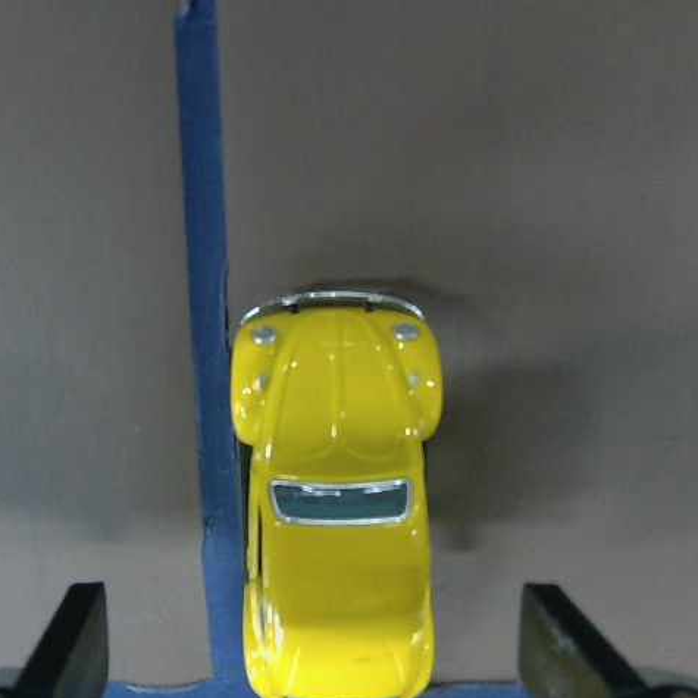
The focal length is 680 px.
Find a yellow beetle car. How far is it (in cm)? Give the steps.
Location: (335, 385)
Edges: (249, 498), (425, 498)
Size in the image = 425 - 249 = 176 px
Real size ≈ 3.9 cm
Distance = focal length × real size / size in the image = 680 × 3.9 / 176 = 15.1 cm
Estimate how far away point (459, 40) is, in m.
0.158
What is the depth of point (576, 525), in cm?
17.9
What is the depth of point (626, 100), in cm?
15.9
